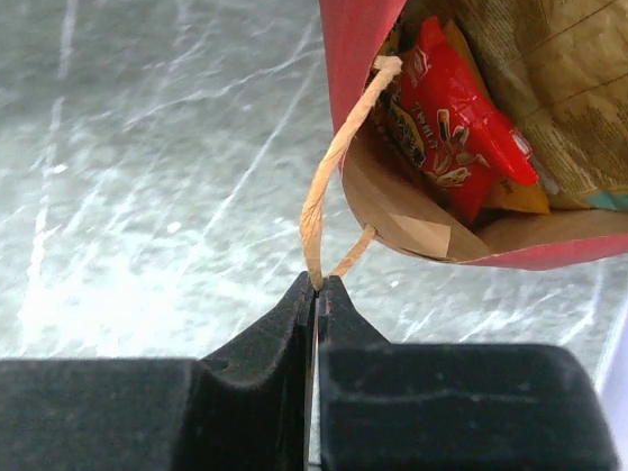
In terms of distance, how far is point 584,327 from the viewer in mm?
473

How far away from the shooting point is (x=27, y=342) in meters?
0.436

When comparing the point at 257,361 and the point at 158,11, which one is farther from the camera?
the point at 158,11

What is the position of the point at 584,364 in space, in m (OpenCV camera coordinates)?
(0.306, 0.146, 0.481)

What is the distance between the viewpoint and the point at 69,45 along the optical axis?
1.280ft

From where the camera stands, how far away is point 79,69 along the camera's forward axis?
1.293 ft

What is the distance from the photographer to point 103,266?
1.402ft

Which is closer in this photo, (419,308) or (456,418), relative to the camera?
(456,418)

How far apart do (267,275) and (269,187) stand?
0.087 meters

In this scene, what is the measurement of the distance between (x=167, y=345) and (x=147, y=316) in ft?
0.116

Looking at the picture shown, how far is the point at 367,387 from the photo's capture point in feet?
0.106

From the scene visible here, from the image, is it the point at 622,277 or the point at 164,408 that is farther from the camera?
the point at 622,277

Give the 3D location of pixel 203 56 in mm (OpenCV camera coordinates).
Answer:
(-99, -161, 398)

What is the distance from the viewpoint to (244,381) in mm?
41

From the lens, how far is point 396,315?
455 millimetres

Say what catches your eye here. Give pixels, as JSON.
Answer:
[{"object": "red packet", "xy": [464, 129]}, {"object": "large tan packet", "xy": [582, 85]}]

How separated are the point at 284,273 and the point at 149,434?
409 millimetres

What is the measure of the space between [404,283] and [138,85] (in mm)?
314
